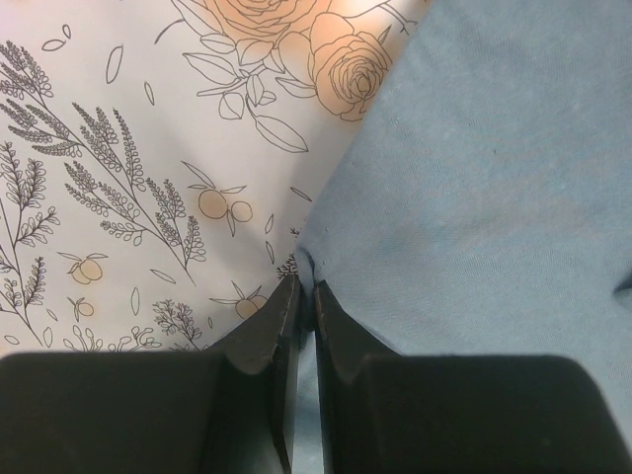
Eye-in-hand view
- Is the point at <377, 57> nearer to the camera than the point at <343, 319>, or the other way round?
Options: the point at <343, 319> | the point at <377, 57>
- the point at <343, 319>
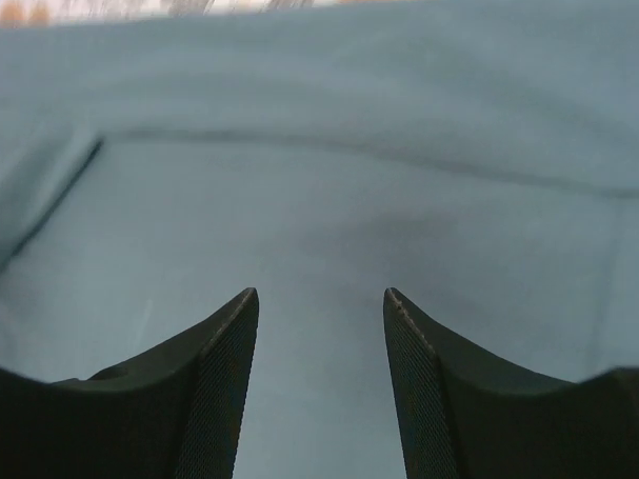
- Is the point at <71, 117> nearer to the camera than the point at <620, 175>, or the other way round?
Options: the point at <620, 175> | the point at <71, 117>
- the point at <620, 175>
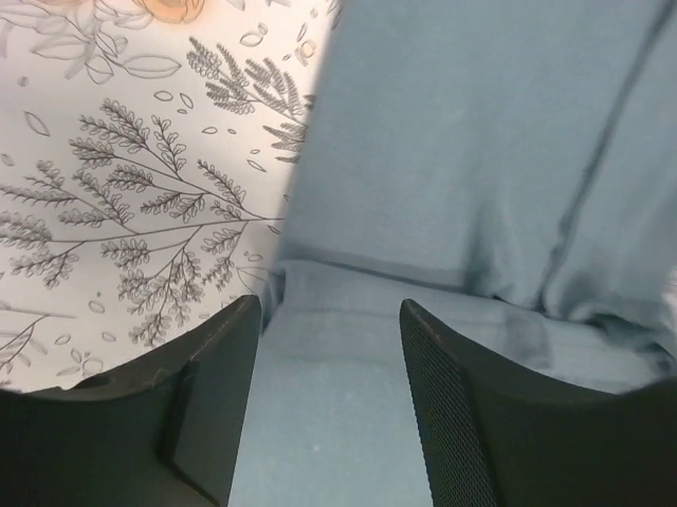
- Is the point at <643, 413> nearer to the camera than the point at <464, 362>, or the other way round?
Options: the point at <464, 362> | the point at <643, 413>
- the point at <643, 413>
